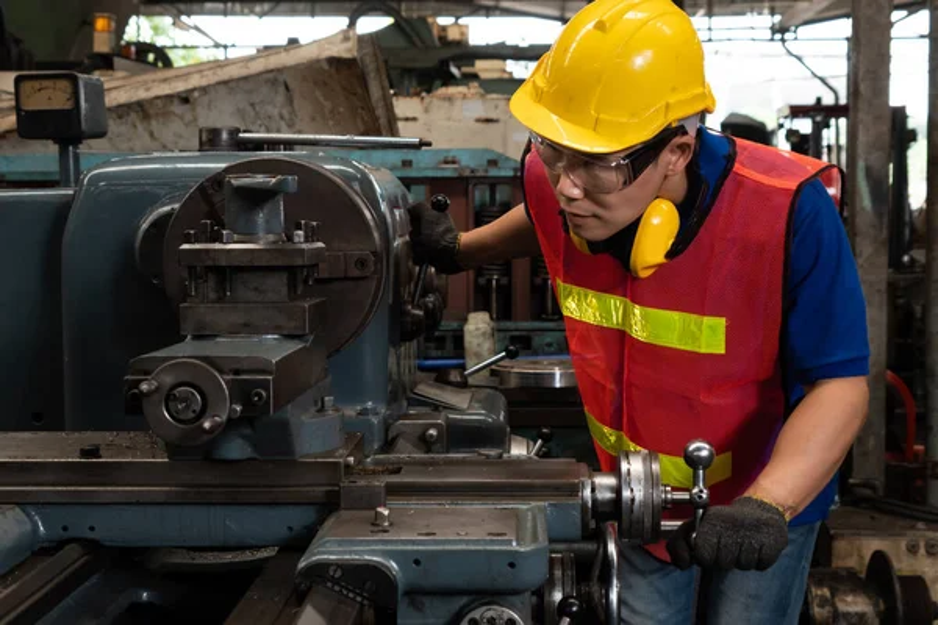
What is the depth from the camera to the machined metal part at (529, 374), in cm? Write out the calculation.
Edge pixels: (491, 370), (574, 370)
Physical span parallel to the image plane ≈ 20.1 cm
Span in pixels = 574 - 491 = 83 px
Focal length ≈ 1030 px
Distance from the camera = focal length · physical span / span in pixels = 1030 · 20.1 / 83 = 249.4 cm
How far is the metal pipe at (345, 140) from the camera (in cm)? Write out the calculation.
Edge pixels: (236, 139), (431, 145)
Physical span parallel to the image plane ≈ 32.1 cm
Span in pixels = √((431 - 236)² + (145 - 139)²) = 195 px
Distance from the camera = focal length · physical span / span in pixels = 1030 · 32.1 / 195 = 169.6 cm
